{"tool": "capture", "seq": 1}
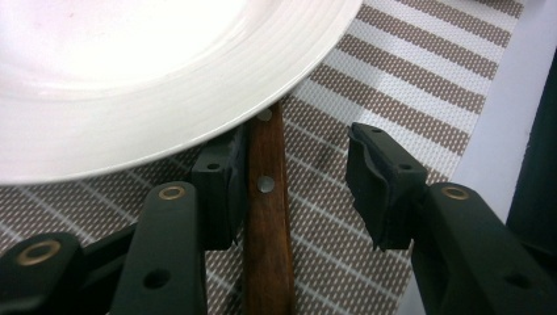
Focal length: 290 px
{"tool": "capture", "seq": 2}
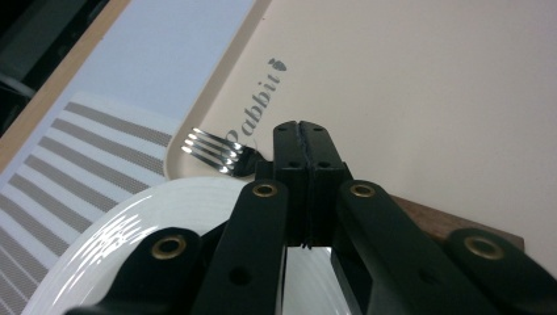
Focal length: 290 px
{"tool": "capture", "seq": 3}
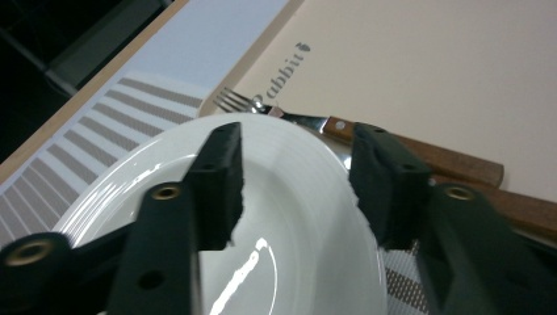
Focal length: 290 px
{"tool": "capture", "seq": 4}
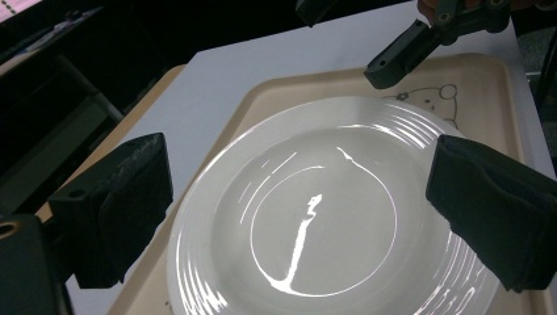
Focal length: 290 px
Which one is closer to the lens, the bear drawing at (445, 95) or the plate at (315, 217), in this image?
The plate is closest.
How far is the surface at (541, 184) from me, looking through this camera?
Around 0.063 m.
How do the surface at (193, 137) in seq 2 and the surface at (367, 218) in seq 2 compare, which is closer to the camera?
The surface at (367, 218) in seq 2 is the nearer one.
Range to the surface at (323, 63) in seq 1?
Around 0.130 m.
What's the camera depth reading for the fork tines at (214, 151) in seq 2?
I'd say 0.213 m.
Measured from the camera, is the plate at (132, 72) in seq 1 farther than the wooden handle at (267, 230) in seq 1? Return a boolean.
True
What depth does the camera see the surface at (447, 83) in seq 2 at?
Somewhere near 0.180 m.
